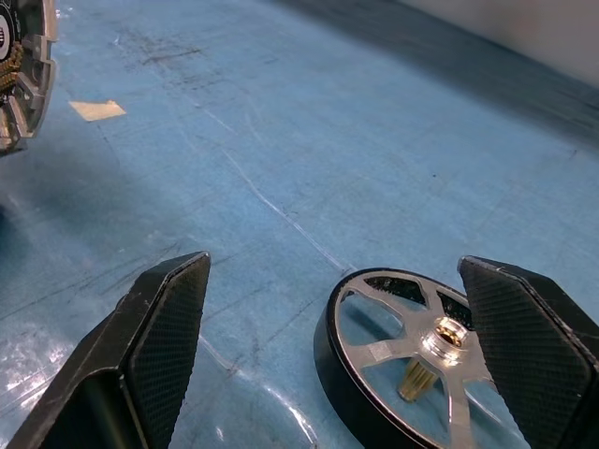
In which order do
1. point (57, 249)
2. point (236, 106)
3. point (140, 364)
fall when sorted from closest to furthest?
point (140, 364)
point (57, 249)
point (236, 106)

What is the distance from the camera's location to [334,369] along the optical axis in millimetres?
132

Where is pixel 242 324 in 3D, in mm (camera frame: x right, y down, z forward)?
(-21, 42, 155)

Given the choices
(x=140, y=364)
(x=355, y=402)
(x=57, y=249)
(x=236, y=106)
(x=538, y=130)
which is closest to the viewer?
(x=140, y=364)

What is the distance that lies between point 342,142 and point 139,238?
152 mm

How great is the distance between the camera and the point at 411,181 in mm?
243

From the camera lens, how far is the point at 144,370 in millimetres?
61

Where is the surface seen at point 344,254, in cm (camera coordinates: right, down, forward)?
(2.7, 1.5, 18.9)

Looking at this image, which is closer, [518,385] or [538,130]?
[518,385]

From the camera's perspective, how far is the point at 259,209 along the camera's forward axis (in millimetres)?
203

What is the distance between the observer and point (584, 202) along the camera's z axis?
26.3 cm

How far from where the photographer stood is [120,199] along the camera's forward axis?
0.19 meters

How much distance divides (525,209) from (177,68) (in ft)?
0.92

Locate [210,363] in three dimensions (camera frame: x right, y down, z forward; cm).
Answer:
(-3.2, 5.3, 14.1)

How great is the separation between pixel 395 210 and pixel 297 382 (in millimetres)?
120

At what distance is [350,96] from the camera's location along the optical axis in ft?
1.02

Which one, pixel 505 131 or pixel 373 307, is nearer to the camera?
pixel 373 307

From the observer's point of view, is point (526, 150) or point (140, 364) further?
point (526, 150)

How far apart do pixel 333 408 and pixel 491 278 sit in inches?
3.20

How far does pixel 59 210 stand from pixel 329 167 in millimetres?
154

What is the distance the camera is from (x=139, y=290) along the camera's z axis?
7.2 cm

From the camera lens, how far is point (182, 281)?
8.1 cm

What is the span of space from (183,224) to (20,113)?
0.264 ft
